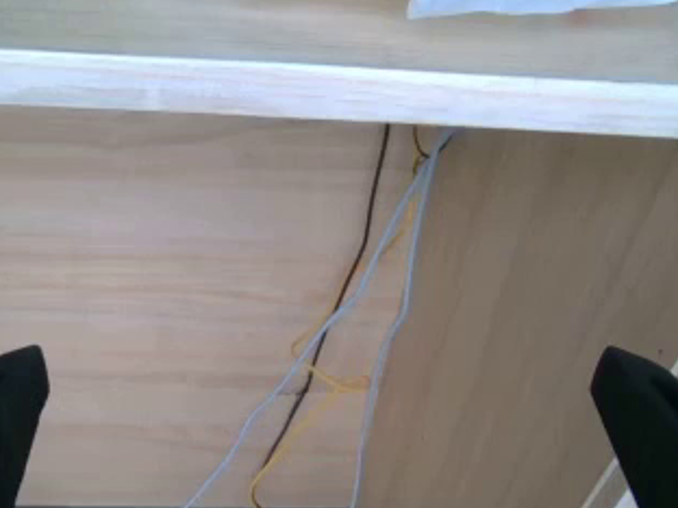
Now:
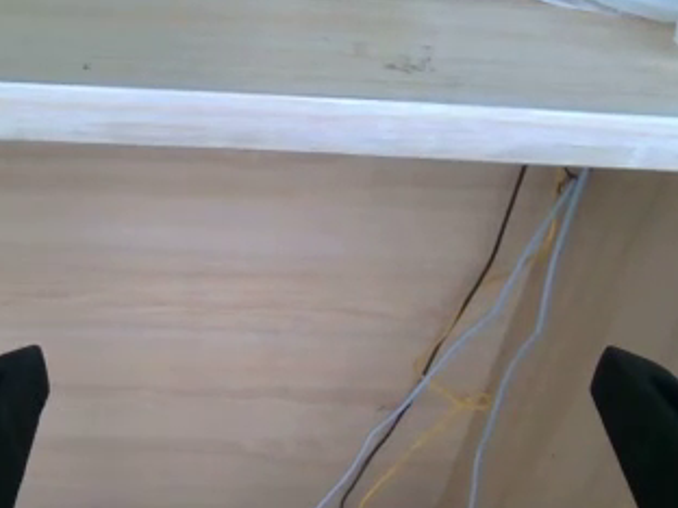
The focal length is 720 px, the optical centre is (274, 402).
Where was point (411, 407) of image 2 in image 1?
[308, 392]
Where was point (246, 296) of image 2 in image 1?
[127, 278]
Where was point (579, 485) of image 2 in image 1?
[436, 466]
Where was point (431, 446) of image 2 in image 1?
[335, 432]
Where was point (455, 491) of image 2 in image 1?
[361, 479]
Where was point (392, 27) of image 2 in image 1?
out of view
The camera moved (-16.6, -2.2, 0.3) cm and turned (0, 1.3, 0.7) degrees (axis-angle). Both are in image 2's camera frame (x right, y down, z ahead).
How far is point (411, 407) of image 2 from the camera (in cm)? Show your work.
Match in image 1: (308, 392)
Lens distortion: small
With the camera's turn undone = (308, 392) rotated by (0, -1.3, -0.7) degrees = (292, 392)
Shift in x = 292 - 411 = -119 px
Pixels from centre = 292 - 274 = 18 px
Depth = (focal length · move right - pixels from centre · move ahead) / shift = (720 · (-16.6) - 18 · 0.3) / (-119) = (-11952 - 5.4) / (-119) = -11957.4 / (-119) = 100.5 cm
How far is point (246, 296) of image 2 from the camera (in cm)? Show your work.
Match in image 1: (127, 278)
Lens distortion: small
With the camera's turn undone = (127, 278) rotated by (0, -1.3, -0.7) degrees = (108, 279)
Shift in x = 108 - 246 = -138 px
Pixels from centre = 108 - 274 = -166 px
Depth = (focal length · move right - pixels from centre · move ahead) / shift = (720 · (-16.6) - (-166) · 0.3) / (-138) = (-11952 - (-49.8)) / (-138) = -11902.2 / (-138) = 86.2 cm
